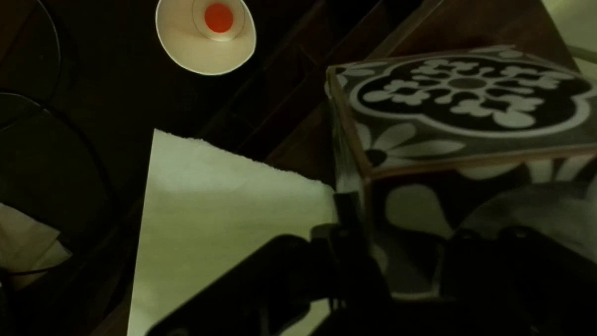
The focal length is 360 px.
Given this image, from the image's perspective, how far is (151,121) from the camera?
0.493 meters

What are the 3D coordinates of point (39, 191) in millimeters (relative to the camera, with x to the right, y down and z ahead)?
(-373, 34, 529)

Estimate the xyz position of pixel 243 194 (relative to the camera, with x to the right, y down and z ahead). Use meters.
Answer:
(-0.038, 0.018, 0.250)

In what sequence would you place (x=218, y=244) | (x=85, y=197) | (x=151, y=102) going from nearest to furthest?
1. (x=218, y=244)
2. (x=151, y=102)
3. (x=85, y=197)

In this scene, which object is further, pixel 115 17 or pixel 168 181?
pixel 115 17

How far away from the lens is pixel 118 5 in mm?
423

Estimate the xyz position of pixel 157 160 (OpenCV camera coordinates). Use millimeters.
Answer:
(-87, -4, 226)

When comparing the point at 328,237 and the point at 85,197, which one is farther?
the point at 85,197

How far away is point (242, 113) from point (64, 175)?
10.73 inches

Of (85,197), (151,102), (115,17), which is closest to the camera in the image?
(115,17)

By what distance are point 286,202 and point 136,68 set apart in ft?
1.032

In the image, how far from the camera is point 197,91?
0.479 meters

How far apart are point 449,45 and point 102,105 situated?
0.434 metres

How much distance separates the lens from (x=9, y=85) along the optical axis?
0.453m

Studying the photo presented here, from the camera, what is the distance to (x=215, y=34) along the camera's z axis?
16.83 inches

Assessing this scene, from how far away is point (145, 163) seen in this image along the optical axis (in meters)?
0.524

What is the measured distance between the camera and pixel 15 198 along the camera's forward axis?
53.2 cm

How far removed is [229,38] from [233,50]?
0.144 ft

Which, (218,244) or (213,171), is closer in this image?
(213,171)

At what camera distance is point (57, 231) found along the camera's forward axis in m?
0.564

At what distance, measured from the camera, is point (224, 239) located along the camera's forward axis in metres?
0.261

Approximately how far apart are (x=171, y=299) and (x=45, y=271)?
45.6cm

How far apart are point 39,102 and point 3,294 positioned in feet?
1.125
